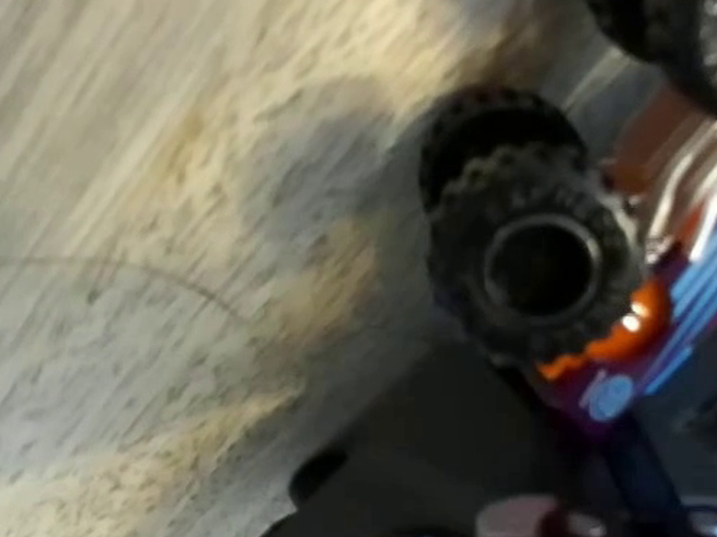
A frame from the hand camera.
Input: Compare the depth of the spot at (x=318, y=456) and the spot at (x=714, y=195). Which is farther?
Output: the spot at (x=318, y=456)
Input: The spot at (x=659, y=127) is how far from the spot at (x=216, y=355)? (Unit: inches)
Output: 3.5 in
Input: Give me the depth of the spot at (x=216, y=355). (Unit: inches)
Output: 7.5 in
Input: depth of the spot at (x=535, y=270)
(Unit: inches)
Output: 5.3 in
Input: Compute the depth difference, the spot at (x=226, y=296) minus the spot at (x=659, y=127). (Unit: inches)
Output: 1.6 in
